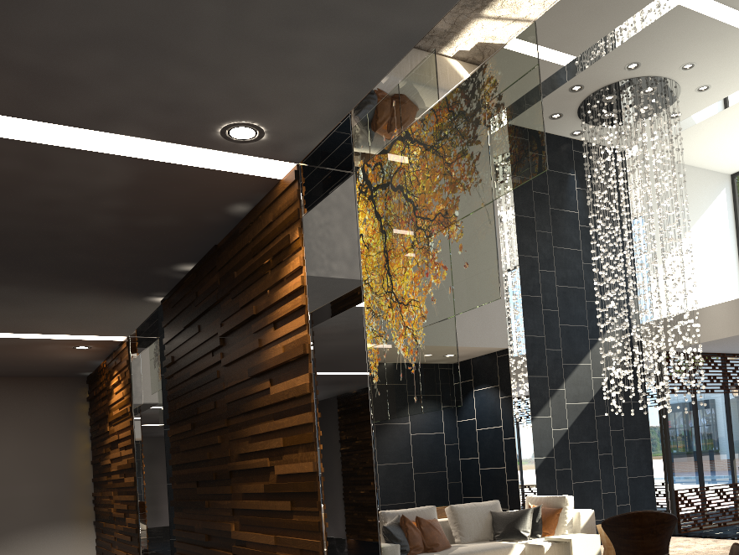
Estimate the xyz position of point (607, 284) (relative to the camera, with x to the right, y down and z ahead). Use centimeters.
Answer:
(323, 10, 996)

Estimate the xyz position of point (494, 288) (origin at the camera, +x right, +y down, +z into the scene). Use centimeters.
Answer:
(72, 7, 423)

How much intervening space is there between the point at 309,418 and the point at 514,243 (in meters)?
7.26

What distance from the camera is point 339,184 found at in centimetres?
378

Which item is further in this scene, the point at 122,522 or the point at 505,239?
the point at 505,239

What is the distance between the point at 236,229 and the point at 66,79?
1657 mm

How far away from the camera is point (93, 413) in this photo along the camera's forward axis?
927 centimetres

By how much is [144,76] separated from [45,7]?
1.48 ft

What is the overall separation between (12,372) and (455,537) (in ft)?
18.8

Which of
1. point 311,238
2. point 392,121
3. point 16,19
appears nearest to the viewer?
point 16,19

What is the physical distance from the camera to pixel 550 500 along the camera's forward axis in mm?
7769

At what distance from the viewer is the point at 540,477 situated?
30.8ft

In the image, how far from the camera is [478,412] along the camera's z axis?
398 inches

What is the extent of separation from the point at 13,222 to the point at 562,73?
713 centimetres

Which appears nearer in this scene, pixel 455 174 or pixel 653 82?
pixel 455 174

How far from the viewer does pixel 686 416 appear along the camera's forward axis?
36.3 feet

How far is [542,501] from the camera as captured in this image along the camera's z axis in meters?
7.88

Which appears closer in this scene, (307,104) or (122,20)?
(122,20)

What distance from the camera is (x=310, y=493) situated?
335cm

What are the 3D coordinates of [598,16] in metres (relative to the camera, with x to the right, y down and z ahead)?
(2.45, -2.71, 8.40)

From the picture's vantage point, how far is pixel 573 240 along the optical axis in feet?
35.2

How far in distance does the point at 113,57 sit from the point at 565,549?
626 centimetres

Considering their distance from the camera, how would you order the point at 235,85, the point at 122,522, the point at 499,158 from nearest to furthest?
the point at 235,85
the point at 499,158
the point at 122,522
